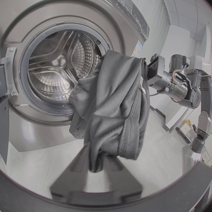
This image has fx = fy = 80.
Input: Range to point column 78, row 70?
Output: around 0.487 meters
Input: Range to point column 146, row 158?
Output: around 0.652 meters
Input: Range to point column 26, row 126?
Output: around 0.181 meters
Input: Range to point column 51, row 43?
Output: around 0.264 meters
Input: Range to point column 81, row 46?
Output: around 0.398 meters
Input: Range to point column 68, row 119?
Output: around 0.318 meters
